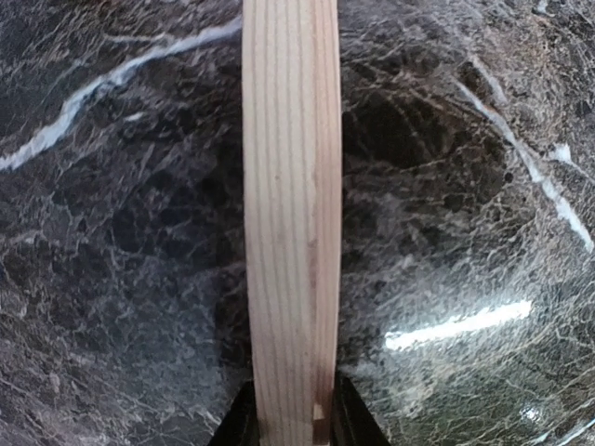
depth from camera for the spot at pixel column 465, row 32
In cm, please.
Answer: It's about 7.4 cm away.
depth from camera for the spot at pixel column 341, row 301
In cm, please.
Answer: It's about 8.9 cm away.
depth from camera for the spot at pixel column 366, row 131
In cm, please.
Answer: It's about 8.1 cm away.
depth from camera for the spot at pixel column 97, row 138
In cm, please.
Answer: It's about 8.3 cm away.
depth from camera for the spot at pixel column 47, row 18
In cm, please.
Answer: It's about 7.5 cm away.
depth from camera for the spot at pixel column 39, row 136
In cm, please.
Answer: It's about 8.3 cm away.
